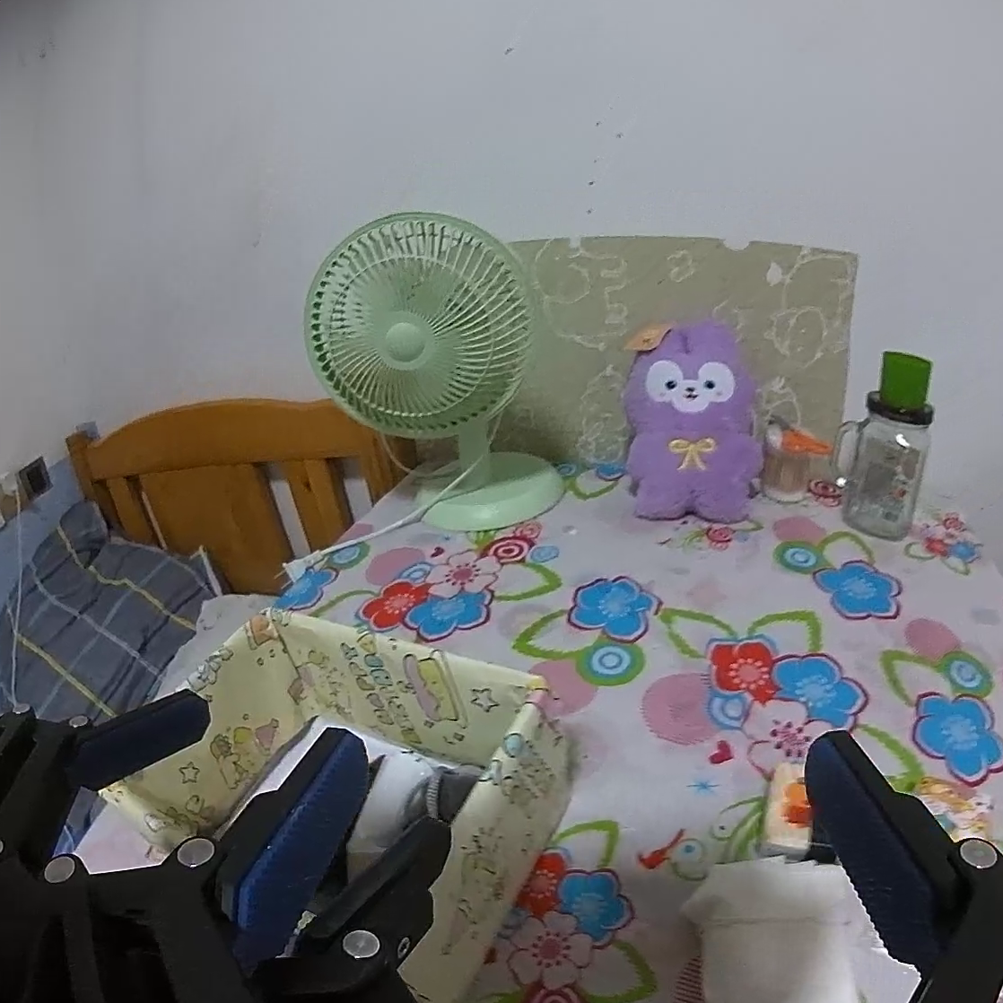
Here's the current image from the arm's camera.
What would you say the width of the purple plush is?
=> about 126 mm
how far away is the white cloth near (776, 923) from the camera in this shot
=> about 209 mm
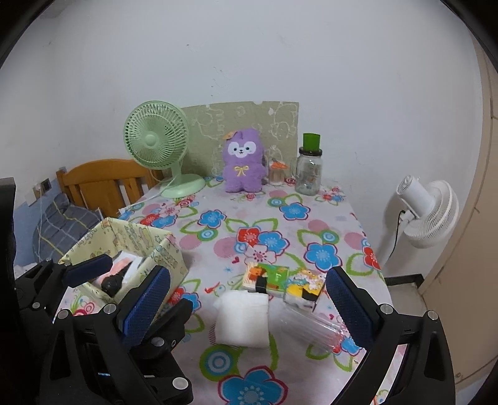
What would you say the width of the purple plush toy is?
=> about 124 mm
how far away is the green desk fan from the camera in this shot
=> about 452 mm
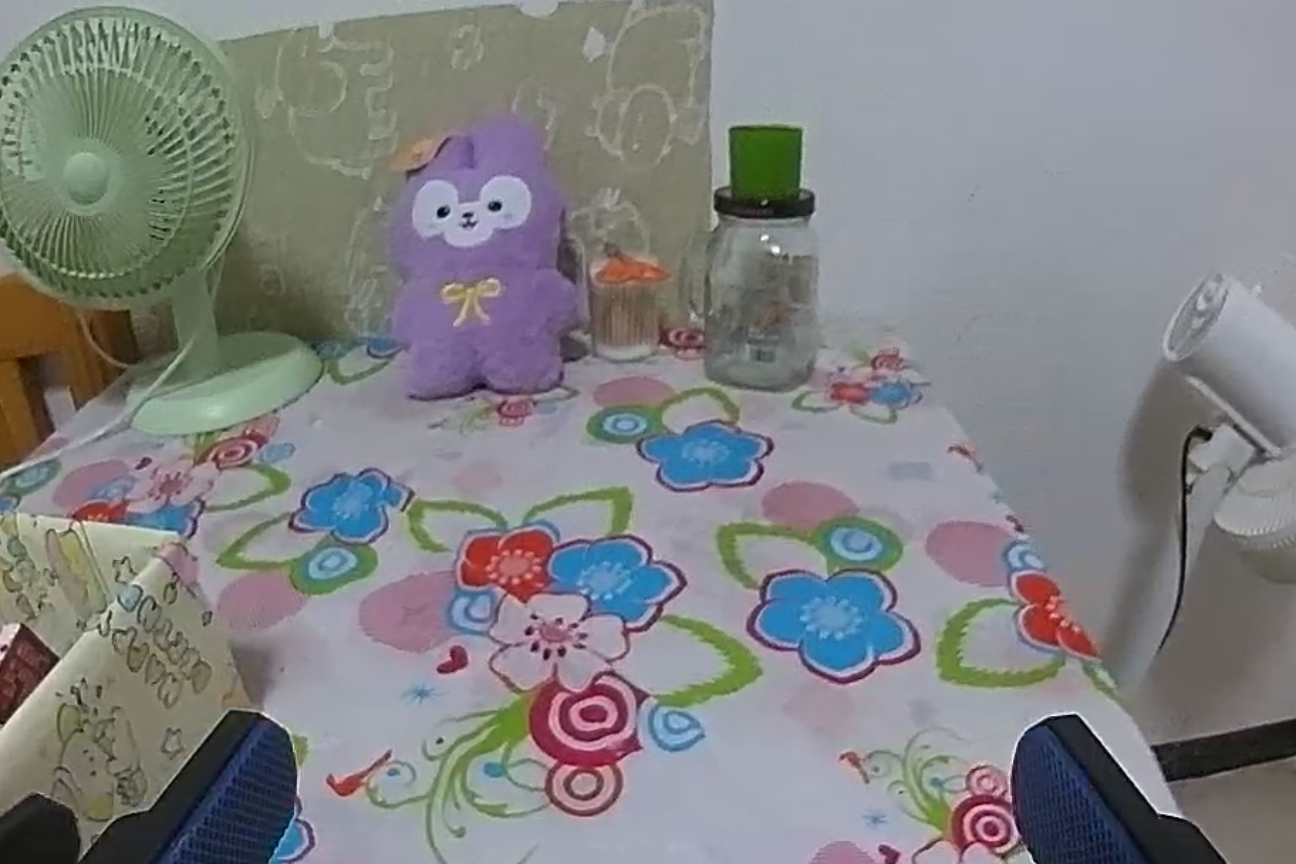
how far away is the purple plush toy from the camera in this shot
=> about 615 mm
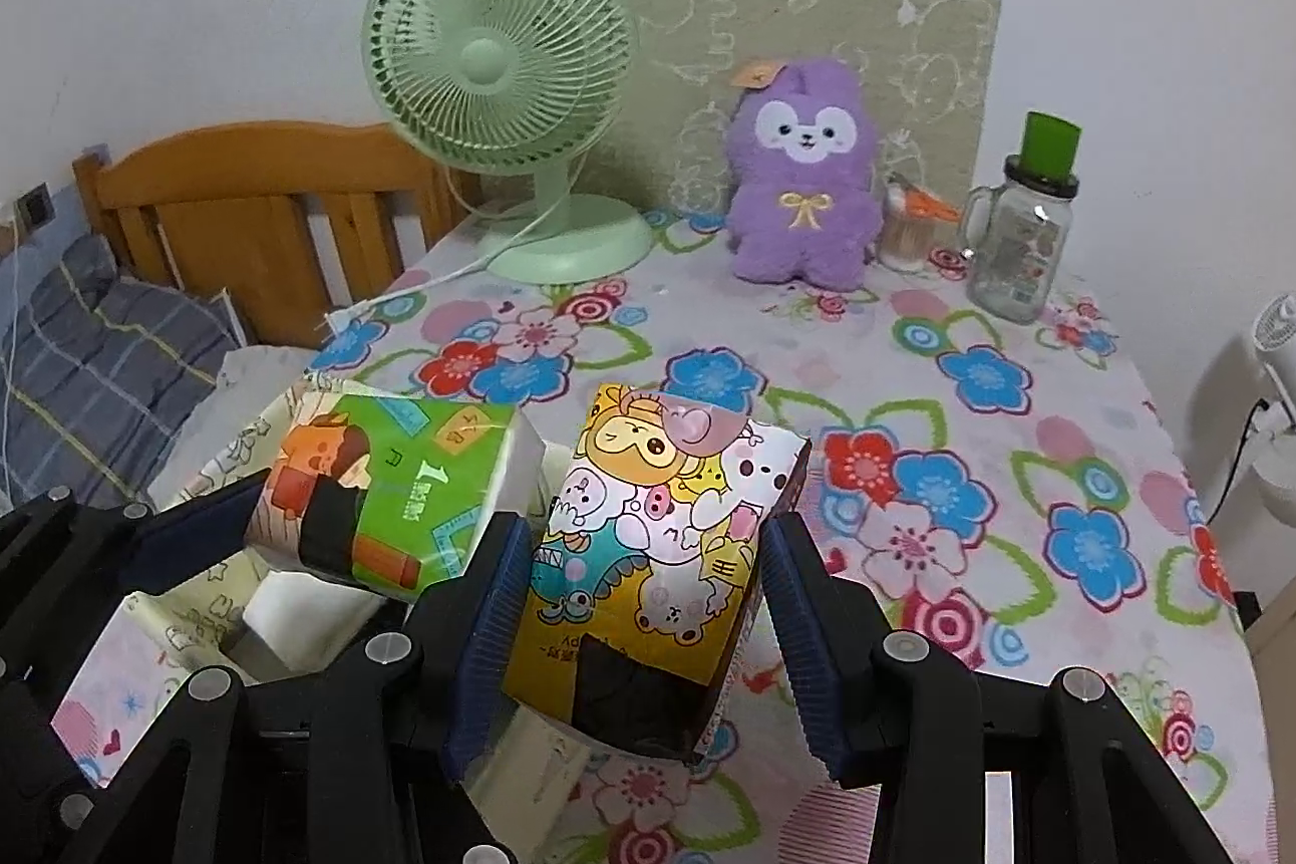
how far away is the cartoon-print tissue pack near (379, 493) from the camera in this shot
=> about 139 mm
